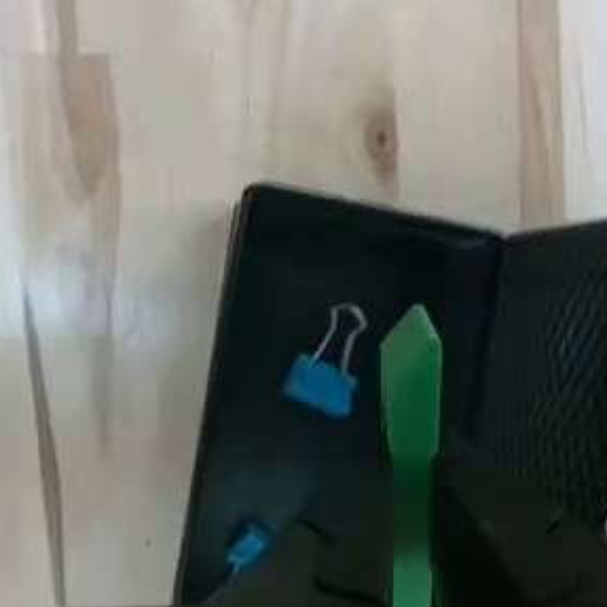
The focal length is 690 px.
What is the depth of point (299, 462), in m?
0.17
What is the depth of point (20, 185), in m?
0.15
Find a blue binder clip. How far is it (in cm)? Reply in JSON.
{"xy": [320, 385], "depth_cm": 16.3}
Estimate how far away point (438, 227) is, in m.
0.17
